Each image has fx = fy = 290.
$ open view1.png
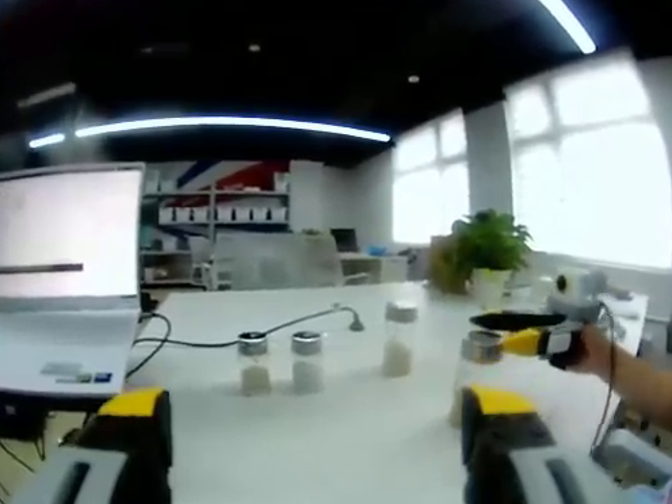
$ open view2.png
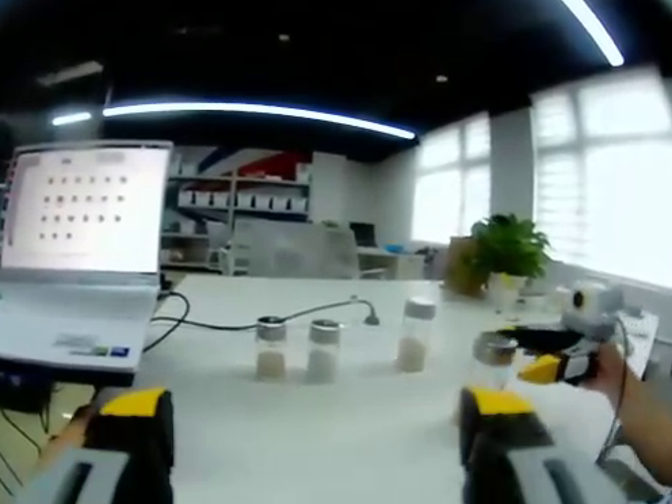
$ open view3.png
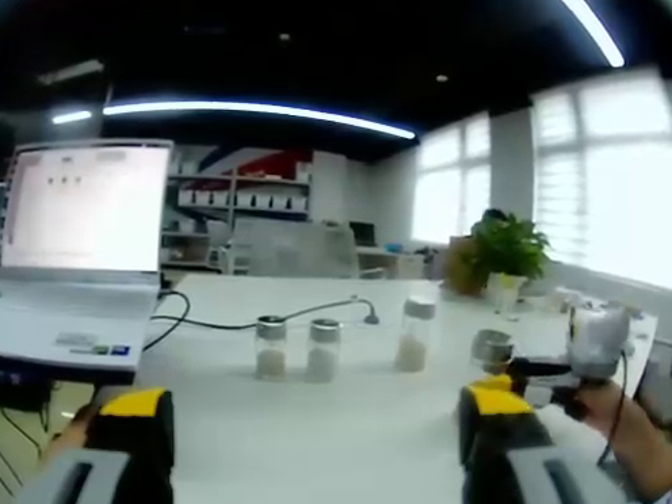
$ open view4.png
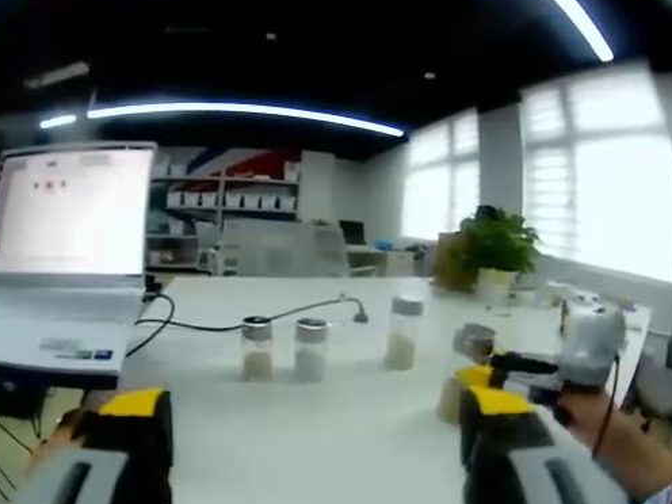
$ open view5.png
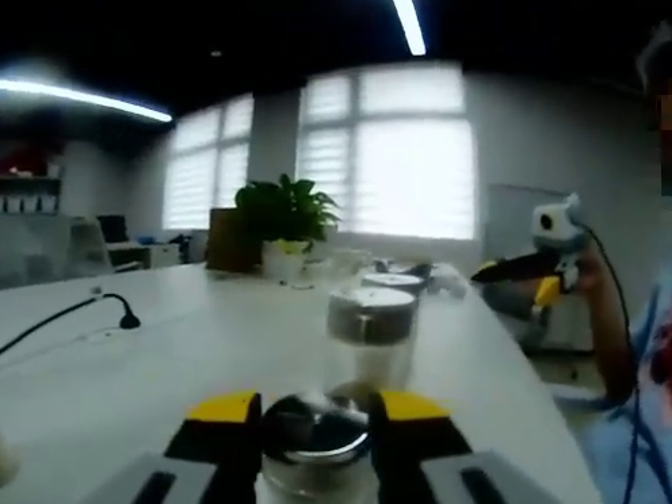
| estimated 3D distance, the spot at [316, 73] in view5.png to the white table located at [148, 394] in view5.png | 3.32 metres |
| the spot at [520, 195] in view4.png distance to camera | 2.41 metres |
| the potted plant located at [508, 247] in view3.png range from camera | 0.95 metres |
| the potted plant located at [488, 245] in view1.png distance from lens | 0.99 metres |
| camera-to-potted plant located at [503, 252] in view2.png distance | 0.96 metres |
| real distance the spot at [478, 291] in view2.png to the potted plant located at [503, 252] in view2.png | 0.24 metres |
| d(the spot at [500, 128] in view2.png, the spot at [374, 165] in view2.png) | 3.22 metres |
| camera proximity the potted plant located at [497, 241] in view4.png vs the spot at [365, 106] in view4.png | The potted plant located at [497, 241] in view4.png |
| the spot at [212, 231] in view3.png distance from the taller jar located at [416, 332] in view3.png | 3.47 metres |
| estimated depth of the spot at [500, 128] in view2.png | 2.66 metres |
